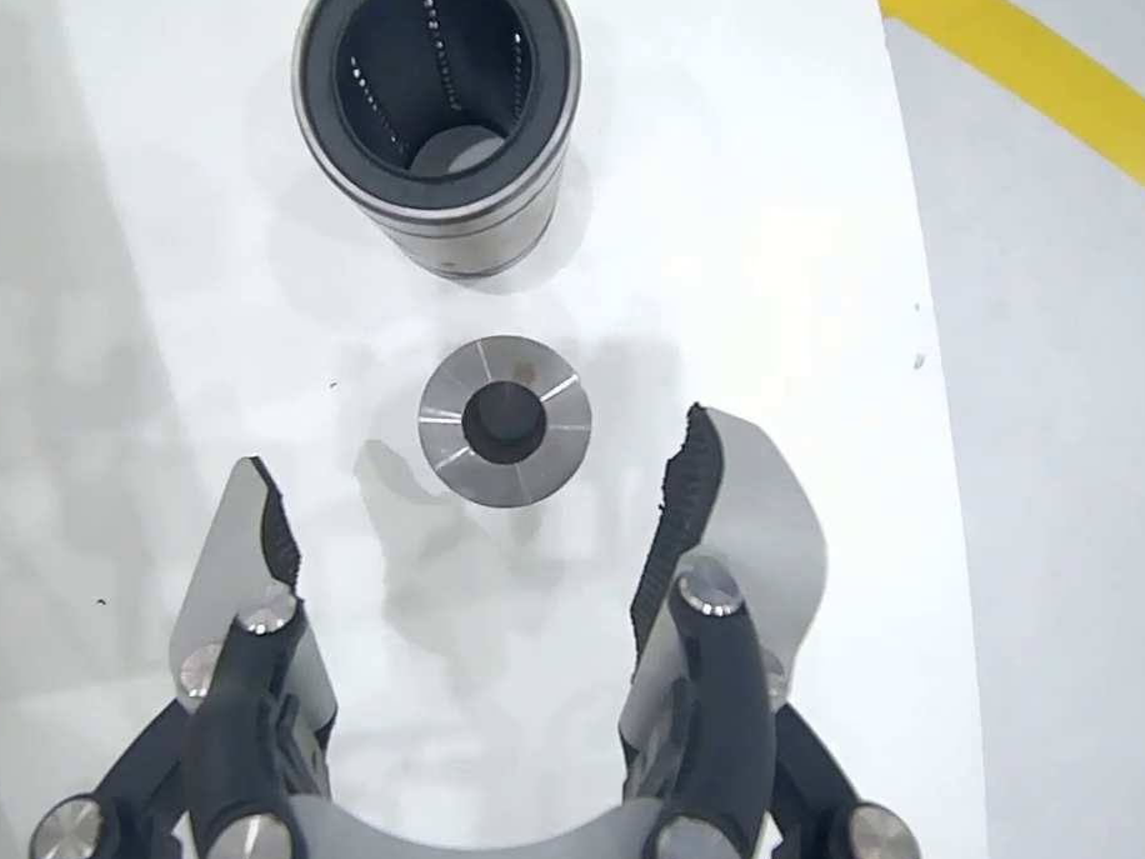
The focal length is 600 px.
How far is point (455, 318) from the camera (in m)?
0.17
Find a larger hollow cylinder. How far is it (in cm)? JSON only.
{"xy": [438, 105], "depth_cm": 15.1}
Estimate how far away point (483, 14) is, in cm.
11.0
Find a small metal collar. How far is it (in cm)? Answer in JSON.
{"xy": [504, 419], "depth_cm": 12.9}
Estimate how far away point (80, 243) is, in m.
0.18
